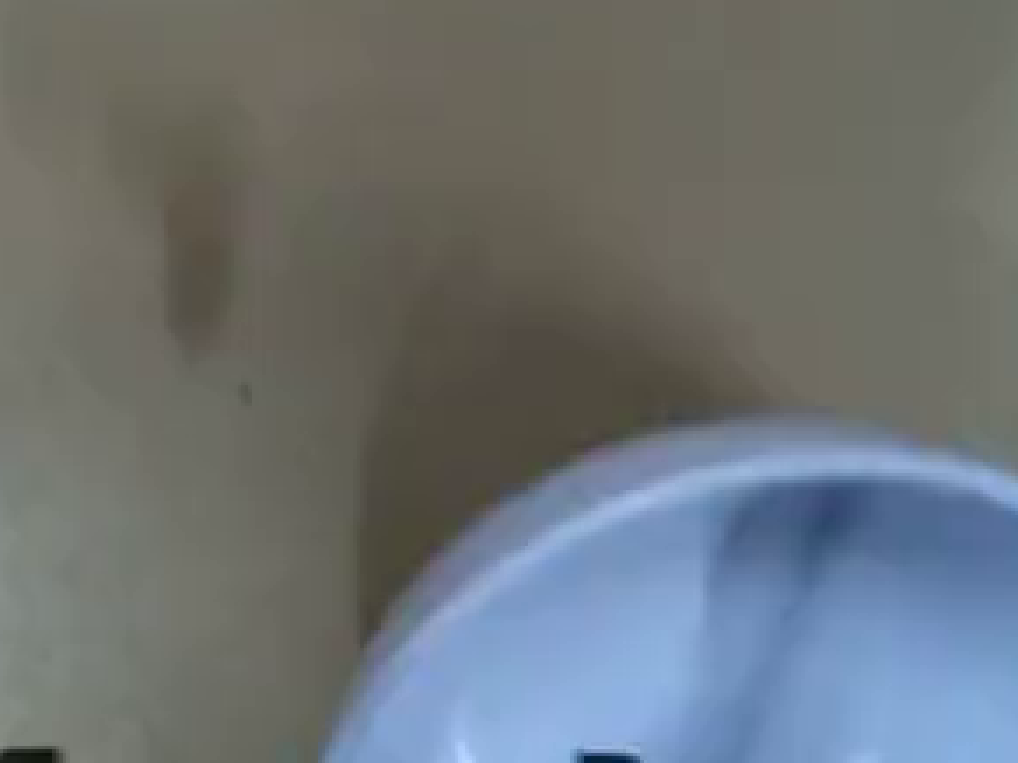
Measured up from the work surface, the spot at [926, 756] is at 19 millimeters.
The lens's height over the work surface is 221 millimeters.
